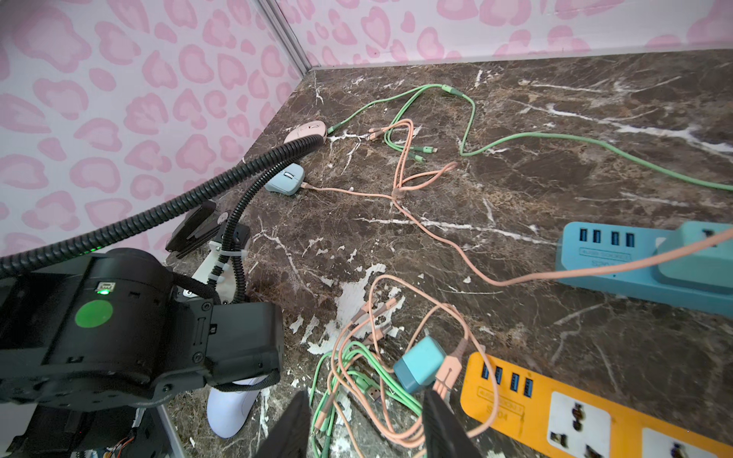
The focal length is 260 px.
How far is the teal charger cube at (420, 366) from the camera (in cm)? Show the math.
Real span ≈ 4.8 cm
Edge pixels: (401, 384), (441, 348)
Span in pixels = √((441 - 401)² + (384 - 348)²) = 54 px
Depth = focal length · real span / span in pixels = 260 · 4.8 / 54 = 23.1 cm
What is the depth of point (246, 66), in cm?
66.0
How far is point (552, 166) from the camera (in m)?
0.31
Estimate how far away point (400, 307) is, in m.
0.31
